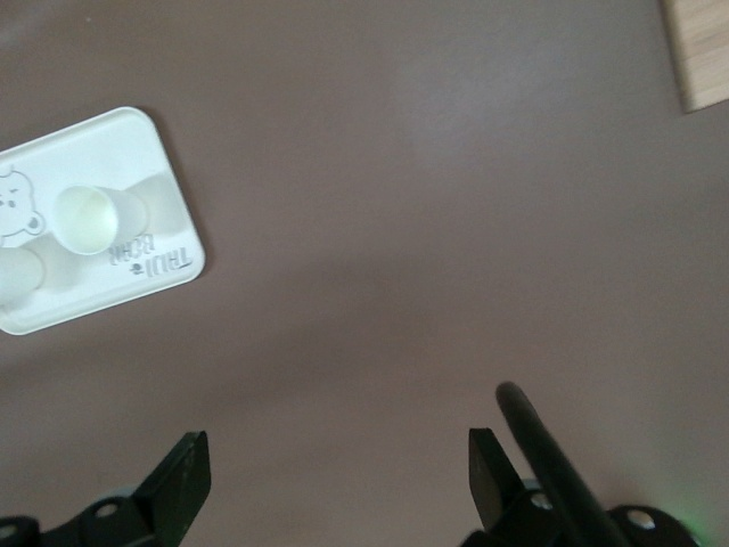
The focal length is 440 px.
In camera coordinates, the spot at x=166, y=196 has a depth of 54.2 centimeters.
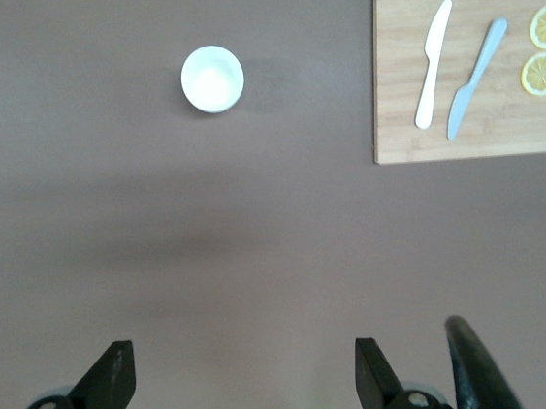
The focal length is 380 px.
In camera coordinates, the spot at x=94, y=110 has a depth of 53.5 centimeters.
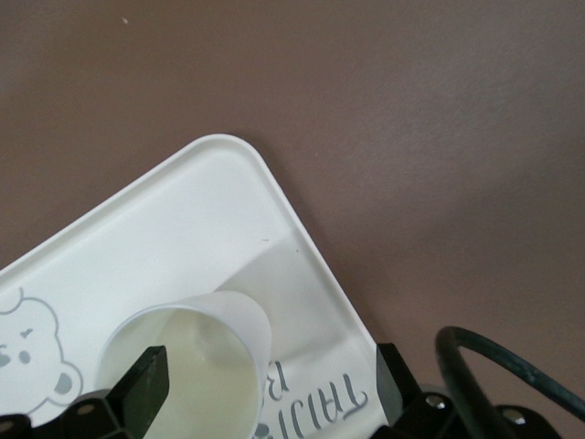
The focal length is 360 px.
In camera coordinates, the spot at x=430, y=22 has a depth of 22.2 centimeters.
